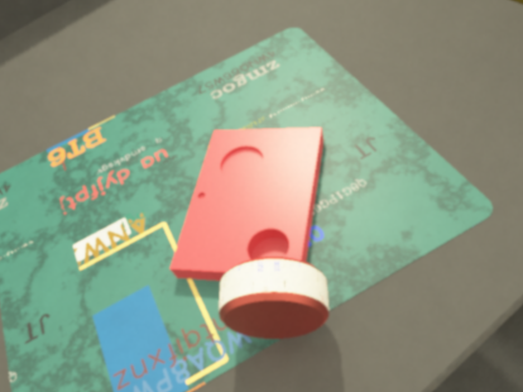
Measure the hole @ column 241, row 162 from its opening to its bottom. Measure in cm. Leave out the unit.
0.5

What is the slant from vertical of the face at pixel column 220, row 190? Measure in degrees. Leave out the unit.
90

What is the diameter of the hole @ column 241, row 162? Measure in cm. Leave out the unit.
4.7

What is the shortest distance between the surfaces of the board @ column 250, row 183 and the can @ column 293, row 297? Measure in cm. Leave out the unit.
1.4

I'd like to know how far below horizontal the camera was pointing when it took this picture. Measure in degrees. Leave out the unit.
50

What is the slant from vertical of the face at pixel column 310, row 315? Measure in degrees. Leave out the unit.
0

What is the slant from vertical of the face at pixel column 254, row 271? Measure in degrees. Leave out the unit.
82

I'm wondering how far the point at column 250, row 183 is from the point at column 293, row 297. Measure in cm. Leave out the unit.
17.5

